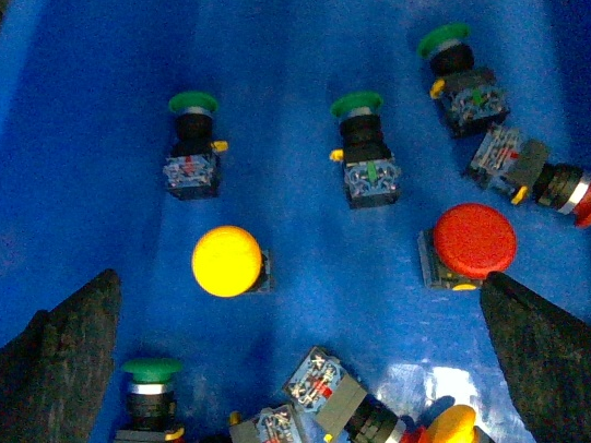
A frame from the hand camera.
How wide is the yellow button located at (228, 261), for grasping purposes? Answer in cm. 3.8
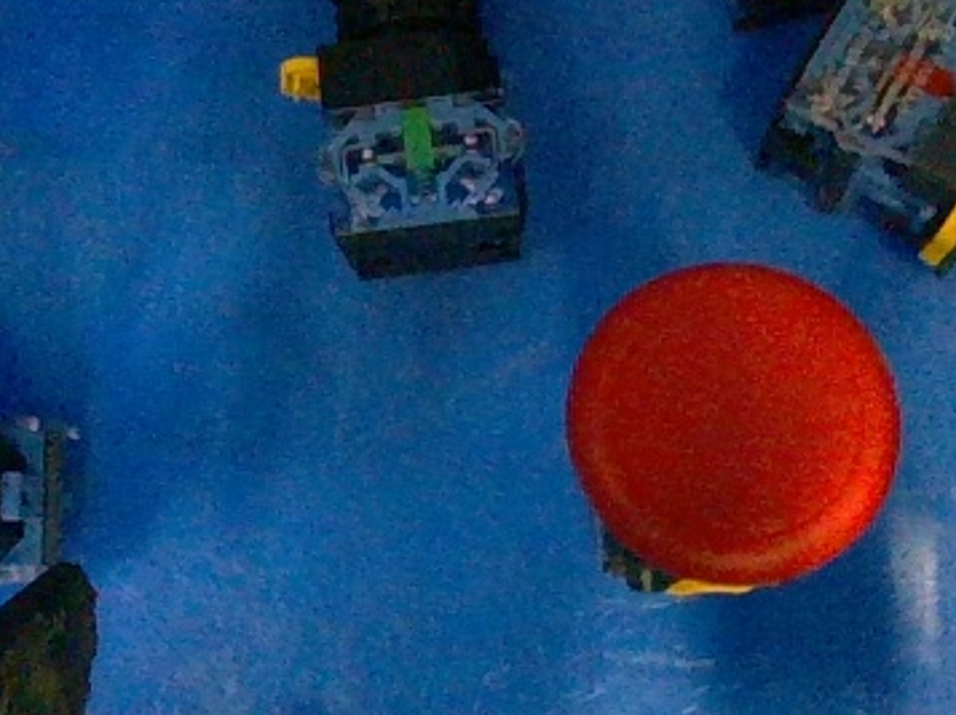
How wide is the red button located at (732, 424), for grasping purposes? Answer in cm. 3.6
